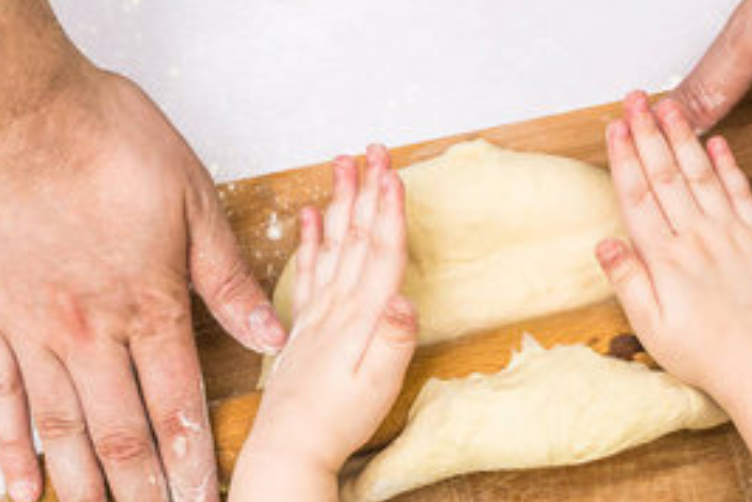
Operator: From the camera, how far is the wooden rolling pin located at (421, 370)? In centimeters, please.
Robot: Looks like 61.6 cm.
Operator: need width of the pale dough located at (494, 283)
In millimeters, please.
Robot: Probably around 120 mm.
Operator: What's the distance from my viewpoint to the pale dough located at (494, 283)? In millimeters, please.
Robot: I'd estimate 628 mm.
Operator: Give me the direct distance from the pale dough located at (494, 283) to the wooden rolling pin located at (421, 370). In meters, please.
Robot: They're about 0.045 m apart.
